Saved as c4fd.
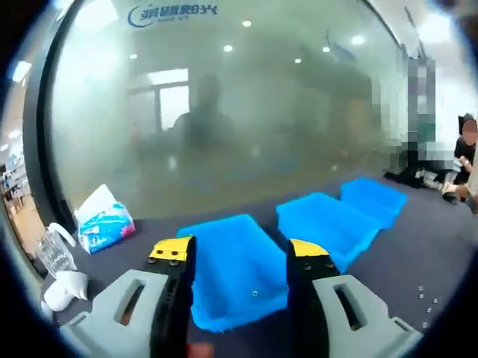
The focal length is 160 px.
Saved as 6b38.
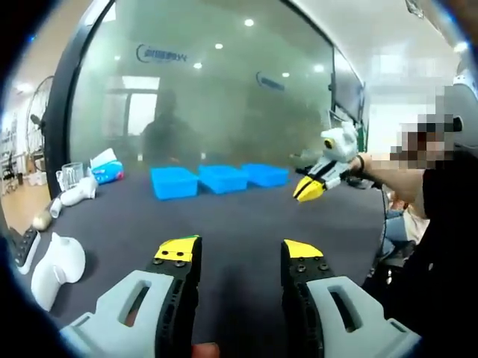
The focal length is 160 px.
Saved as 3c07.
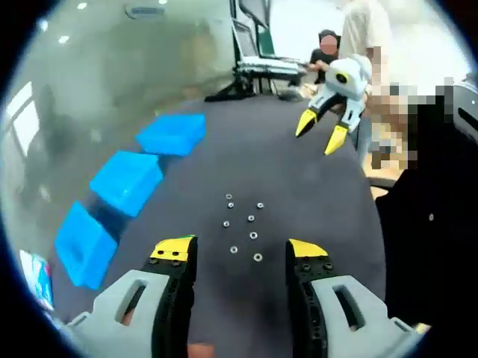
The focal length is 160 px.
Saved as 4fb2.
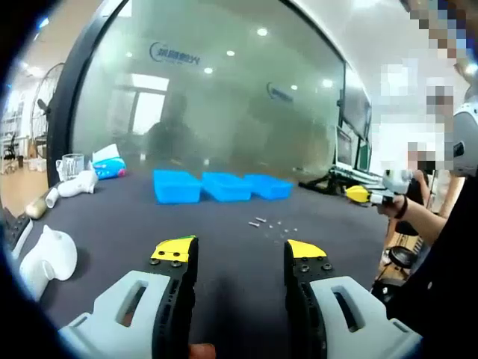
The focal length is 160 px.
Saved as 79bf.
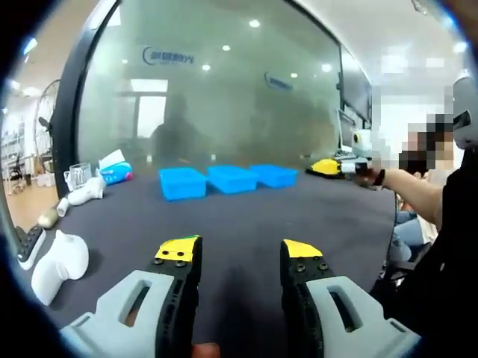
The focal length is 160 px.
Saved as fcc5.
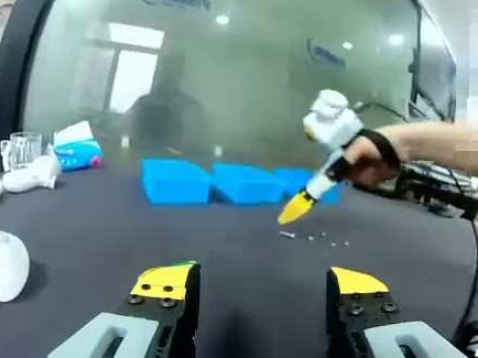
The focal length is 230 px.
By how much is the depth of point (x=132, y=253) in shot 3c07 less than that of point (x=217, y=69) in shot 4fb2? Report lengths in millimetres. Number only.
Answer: 450
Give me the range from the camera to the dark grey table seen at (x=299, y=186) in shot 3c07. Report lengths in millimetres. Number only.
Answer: 254
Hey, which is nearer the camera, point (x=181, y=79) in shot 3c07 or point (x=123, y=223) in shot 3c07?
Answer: point (x=123, y=223) in shot 3c07
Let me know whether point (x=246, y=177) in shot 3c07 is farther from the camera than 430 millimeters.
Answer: No
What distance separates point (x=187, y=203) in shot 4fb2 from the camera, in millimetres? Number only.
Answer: 421
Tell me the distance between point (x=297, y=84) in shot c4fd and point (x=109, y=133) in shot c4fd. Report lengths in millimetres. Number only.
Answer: 494
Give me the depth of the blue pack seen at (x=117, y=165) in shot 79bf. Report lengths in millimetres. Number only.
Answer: 424
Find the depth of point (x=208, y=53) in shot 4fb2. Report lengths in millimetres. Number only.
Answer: 581
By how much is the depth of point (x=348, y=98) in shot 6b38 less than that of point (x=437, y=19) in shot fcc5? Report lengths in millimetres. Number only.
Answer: 203
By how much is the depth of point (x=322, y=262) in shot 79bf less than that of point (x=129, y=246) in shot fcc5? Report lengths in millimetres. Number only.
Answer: 188
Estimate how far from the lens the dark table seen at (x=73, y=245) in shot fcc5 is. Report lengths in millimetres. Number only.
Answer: 227
